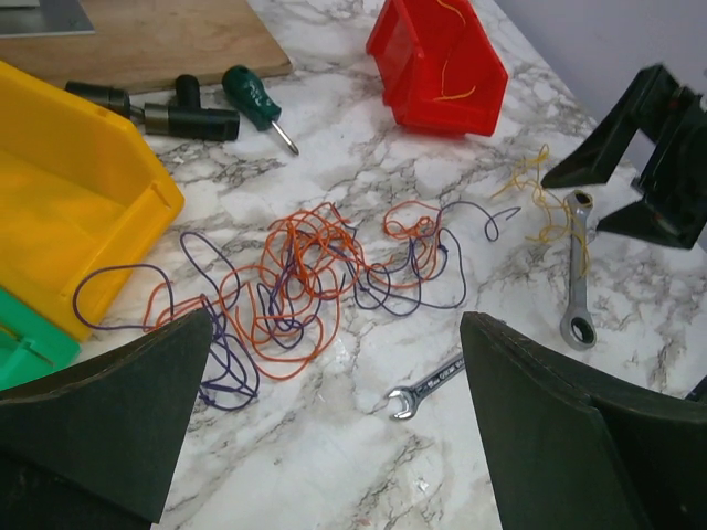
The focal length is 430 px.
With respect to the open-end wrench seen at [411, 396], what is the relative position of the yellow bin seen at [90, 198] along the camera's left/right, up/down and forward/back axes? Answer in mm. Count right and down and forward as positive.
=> (-236, -150, -22)
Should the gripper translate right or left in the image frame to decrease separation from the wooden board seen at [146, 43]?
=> left
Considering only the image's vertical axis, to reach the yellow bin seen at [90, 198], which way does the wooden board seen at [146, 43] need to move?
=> down
